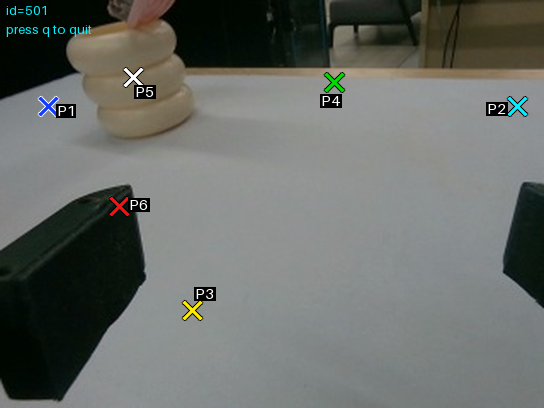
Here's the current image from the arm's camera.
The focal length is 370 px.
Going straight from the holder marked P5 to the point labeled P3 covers 0.259 m.
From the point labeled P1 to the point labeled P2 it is 0.595 m.
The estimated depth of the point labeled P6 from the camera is 0.084 m.
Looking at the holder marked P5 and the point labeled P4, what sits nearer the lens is the holder marked P5.
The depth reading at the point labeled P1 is 0.557 m.
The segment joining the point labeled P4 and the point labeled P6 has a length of 0.401 m.
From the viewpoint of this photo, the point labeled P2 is 0.302 m away.
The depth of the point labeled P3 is 0.188 m.
